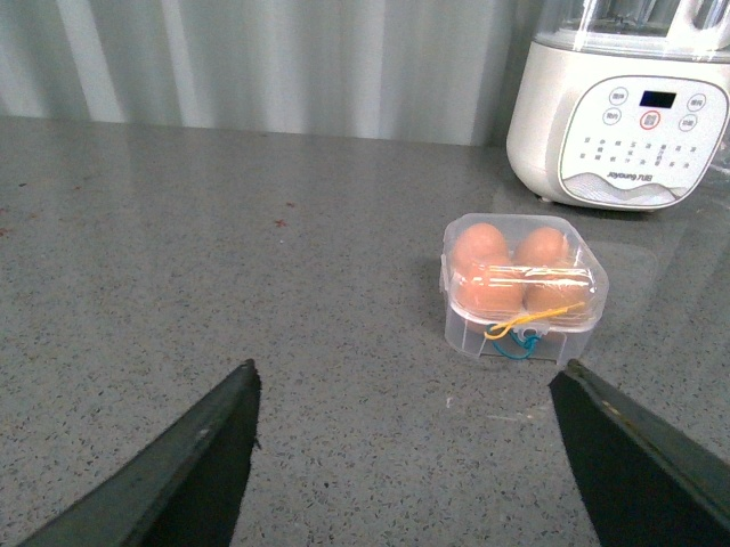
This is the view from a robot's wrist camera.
**Question:** Find the distance between pixel (472,160) and the camera.
**Answer:** 26.9 inches

**Question:** Can you measure pixel (472,160) to pixel (489,26)?
**Answer:** 7.4 inches

**Question:** Work out how far pixel (402,321) is from the camera's viewpoint.
**Answer:** 13.0 inches

**Question:** What's the distance from my viewpoint to pixel (168,124)?
**Answer:** 30.4 inches

**Question:** Does the camera see pixel (50,194) from a shorter distance than pixel (483,121)? (yes/no)
**Answer:** Yes

**Question:** In this picture, how far from the camera is pixel (380,144)?
**Answer:** 28.8 inches

